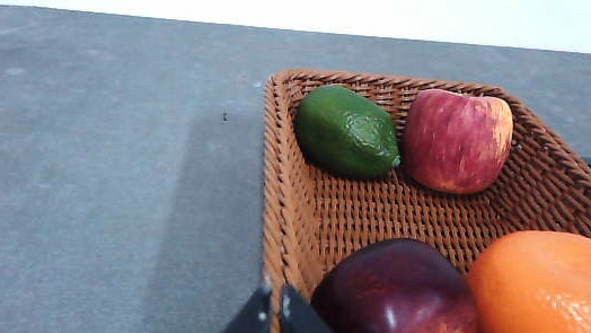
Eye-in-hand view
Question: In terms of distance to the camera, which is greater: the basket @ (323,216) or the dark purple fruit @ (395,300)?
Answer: The basket

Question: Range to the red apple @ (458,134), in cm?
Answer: Approx. 33.0 centimeters

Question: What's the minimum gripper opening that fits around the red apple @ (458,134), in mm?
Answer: Approx. 69 millimeters

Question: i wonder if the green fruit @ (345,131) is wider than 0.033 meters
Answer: Yes

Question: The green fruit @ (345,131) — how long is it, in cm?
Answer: Approx. 8.0 centimeters

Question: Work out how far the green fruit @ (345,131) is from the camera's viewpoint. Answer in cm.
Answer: Approx. 34.8 centimeters

